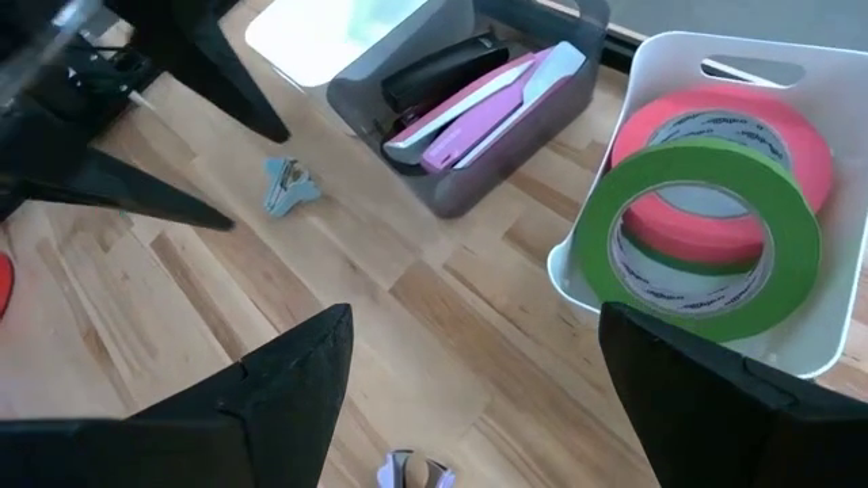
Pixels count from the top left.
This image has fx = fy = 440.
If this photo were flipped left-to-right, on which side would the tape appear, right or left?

left

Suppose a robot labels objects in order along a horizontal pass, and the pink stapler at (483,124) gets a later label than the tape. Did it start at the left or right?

right

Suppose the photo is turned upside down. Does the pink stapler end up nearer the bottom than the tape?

yes

